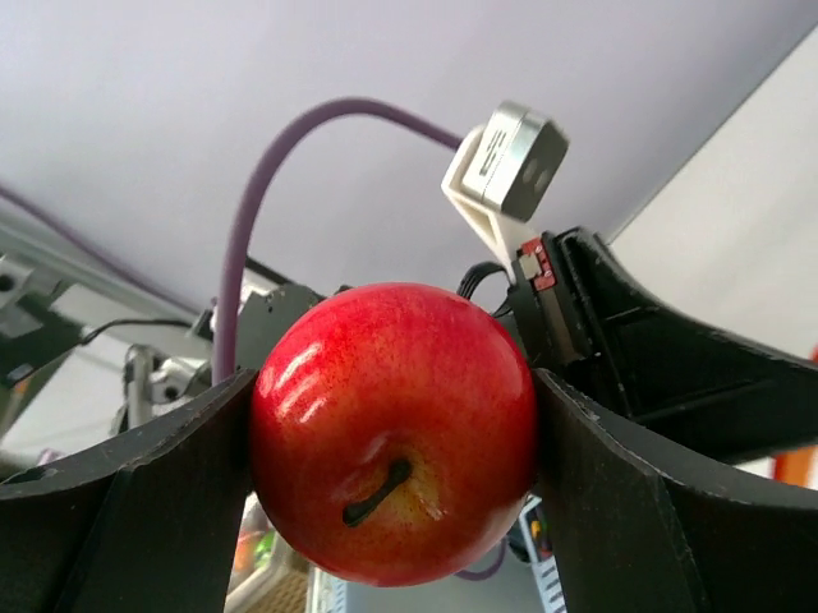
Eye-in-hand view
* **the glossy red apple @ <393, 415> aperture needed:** 7 cm.
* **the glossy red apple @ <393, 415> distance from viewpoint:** 11 cm.
